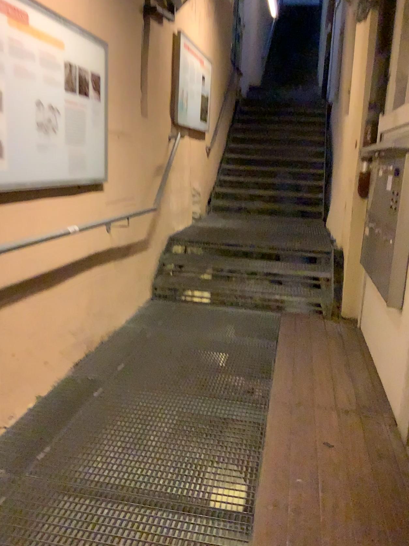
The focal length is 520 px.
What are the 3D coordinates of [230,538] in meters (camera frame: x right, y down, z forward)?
(0.09, 0.94, 1.84)

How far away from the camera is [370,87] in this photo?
4066mm

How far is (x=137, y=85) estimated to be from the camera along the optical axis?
13.9 ft

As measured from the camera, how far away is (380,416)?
9.06 ft

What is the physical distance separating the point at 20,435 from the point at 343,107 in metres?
3.47

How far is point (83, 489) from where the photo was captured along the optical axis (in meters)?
2.06

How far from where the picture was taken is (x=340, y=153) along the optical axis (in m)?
4.31

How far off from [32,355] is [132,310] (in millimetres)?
1599

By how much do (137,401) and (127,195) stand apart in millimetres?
1819

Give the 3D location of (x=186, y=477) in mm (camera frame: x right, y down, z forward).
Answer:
(-75, 854, 2173)

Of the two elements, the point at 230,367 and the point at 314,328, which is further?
the point at 314,328

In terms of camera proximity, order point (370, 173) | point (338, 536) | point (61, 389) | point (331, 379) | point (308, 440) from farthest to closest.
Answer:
point (370, 173) → point (331, 379) → point (61, 389) → point (308, 440) → point (338, 536)

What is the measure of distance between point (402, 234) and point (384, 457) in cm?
108

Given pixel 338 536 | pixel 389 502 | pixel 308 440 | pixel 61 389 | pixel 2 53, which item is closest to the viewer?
pixel 338 536

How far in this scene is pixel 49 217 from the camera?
2814 mm

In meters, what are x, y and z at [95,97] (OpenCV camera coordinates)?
(-0.70, -1.13, 3.34)

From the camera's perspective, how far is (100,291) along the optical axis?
3649 mm

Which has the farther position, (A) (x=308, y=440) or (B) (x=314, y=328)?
(B) (x=314, y=328)

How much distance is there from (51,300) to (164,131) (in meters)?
2.48

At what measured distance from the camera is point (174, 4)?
14.7ft

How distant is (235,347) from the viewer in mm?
3693

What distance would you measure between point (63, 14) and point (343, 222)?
270 cm

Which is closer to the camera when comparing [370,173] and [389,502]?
[389,502]
